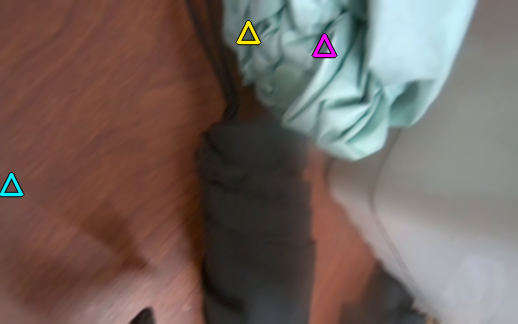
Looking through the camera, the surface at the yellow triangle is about 0.10 m away.
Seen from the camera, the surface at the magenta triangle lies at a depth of 0.08 m.
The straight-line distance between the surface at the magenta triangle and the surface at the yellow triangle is 0.03 m.
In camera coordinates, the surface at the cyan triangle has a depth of 0.08 m.
